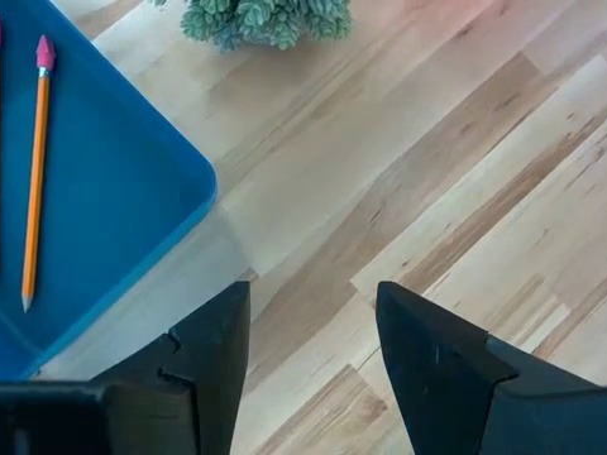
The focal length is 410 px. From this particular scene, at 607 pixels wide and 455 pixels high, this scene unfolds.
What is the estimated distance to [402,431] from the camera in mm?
303

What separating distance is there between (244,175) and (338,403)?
0.18 metres

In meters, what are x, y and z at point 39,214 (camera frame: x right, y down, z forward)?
(-0.194, -0.010, 0.290)

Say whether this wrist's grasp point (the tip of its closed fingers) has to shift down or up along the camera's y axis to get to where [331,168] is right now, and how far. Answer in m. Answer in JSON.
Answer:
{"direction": "up", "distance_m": 0.065}

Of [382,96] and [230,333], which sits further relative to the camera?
[382,96]

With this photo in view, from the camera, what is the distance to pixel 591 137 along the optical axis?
0.34 m

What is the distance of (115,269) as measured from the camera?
0.960 ft

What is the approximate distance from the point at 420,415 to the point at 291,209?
23.3cm

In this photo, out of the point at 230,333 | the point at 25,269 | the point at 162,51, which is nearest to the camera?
the point at 230,333

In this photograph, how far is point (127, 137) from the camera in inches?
11.88

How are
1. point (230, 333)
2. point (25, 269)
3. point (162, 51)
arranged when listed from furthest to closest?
point (162, 51) > point (25, 269) > point (230, 333)

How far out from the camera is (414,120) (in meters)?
0.33

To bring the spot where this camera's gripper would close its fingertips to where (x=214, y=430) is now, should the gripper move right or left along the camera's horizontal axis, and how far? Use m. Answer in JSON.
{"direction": "left", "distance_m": 0.019}

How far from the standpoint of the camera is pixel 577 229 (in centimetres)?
32.9

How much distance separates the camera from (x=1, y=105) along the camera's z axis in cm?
29.5

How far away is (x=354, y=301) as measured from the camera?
1.011 ft

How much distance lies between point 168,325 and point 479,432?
265 mm

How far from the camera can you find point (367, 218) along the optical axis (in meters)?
0.32

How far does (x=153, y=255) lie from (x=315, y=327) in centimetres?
12.7

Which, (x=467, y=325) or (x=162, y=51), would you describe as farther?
(x=162, y=51)

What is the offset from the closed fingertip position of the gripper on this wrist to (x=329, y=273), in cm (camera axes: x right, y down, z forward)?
(1.4, 1.4, 19.8)

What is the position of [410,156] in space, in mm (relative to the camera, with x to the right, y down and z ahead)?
(82, -55, 322)

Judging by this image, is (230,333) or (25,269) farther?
(25,269)

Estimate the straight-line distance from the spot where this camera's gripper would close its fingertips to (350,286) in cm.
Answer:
20.3

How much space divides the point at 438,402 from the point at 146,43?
32.7 centimetres

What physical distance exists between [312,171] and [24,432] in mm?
288

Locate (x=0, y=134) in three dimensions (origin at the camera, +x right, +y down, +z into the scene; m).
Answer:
(-0.226, -0.069, 0.292)
